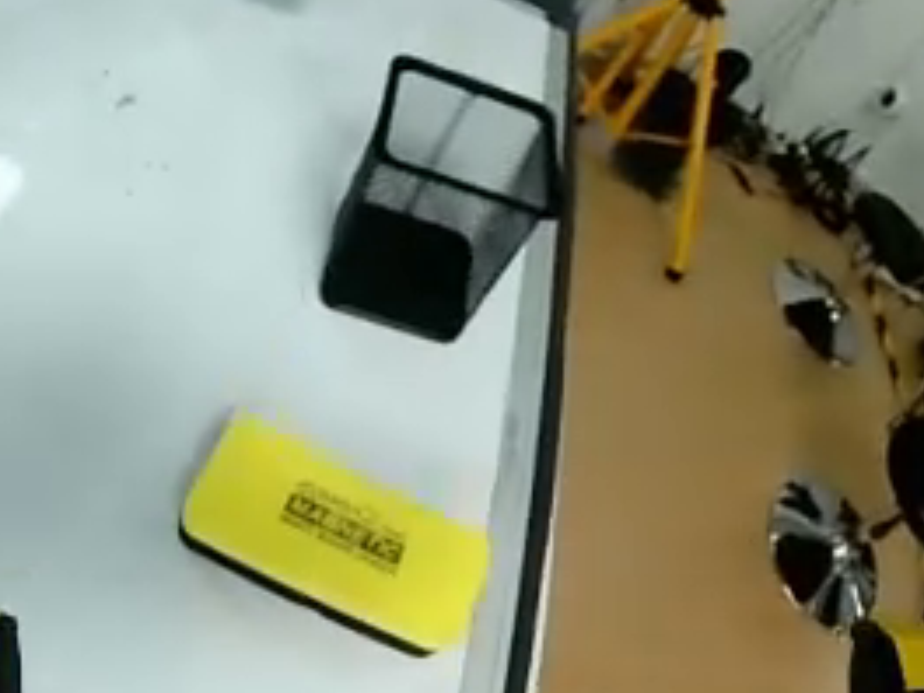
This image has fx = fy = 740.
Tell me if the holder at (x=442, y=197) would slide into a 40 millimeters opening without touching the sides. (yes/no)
no

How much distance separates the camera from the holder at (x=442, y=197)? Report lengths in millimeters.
Maybe 286 millimeters.

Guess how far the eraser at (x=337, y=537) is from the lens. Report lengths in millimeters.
It's about 250 millimeters away.

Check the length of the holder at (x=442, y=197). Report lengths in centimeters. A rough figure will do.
That's around 12 centimeters.

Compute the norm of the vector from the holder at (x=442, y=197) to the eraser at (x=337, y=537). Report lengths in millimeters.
Estimated: 134 millimeters.

